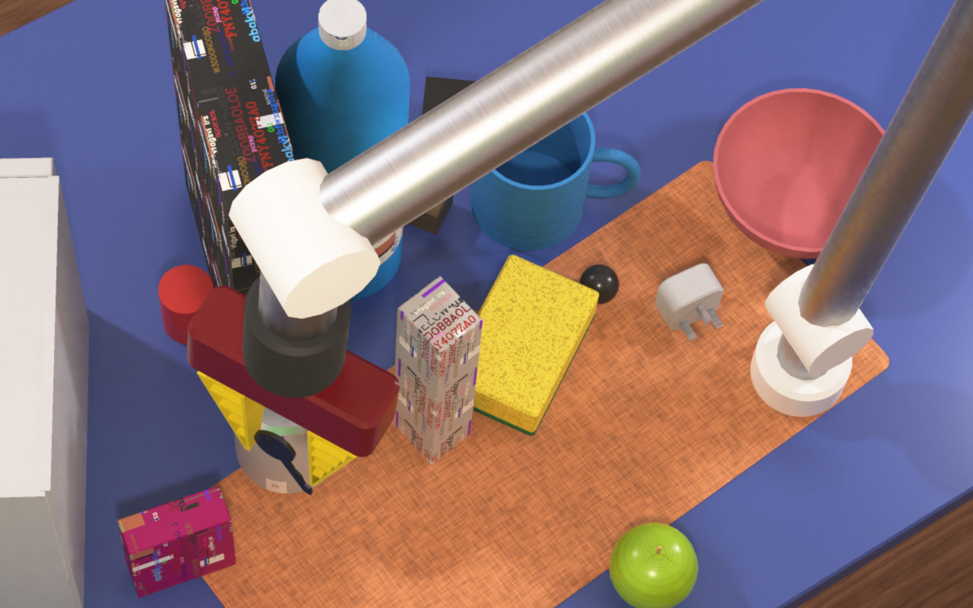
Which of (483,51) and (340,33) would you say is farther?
(483,51)

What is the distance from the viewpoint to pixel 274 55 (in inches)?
75.93

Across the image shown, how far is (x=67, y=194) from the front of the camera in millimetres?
1866

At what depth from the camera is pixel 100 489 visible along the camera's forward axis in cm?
176.3

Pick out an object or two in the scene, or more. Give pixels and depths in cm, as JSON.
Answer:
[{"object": "key", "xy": [281, 453], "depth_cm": 144.0}, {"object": "cylinder", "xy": [182, 299], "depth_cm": 177.6}]

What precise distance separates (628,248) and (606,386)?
0.114 m

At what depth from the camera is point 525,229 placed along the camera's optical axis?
1.834 meters

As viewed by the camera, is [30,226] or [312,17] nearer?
[30,226]

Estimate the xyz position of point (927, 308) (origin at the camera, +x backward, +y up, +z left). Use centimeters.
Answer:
(-186.0, -0.4, -32.5)

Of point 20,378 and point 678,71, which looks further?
point 678,71

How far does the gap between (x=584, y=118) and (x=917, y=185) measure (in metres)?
0.323

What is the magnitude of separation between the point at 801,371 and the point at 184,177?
18.84 inches

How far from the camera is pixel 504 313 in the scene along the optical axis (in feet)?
5.898

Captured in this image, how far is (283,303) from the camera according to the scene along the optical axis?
3.946 ft

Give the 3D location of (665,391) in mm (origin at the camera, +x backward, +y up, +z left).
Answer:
(-1818, -63, -129)

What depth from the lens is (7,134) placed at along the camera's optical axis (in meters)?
1.886

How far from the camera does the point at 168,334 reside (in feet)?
5.961

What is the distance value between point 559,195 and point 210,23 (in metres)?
0.317
